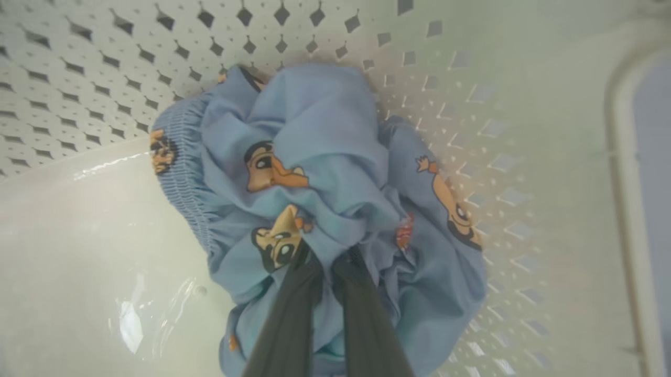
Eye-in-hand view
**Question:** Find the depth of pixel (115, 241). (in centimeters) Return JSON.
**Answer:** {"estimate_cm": 13.4}

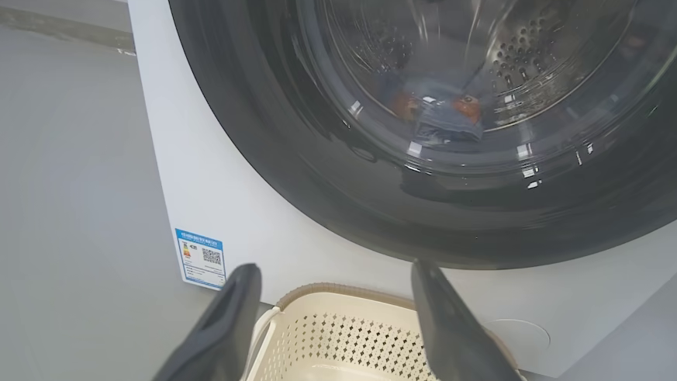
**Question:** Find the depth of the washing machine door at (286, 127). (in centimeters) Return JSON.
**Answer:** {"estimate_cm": 33.5}

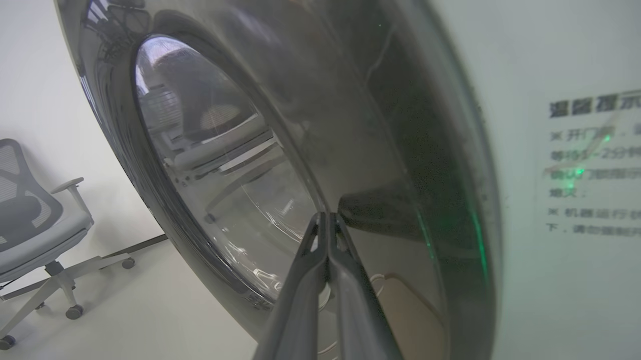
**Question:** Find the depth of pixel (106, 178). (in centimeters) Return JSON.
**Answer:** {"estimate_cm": 139.7}

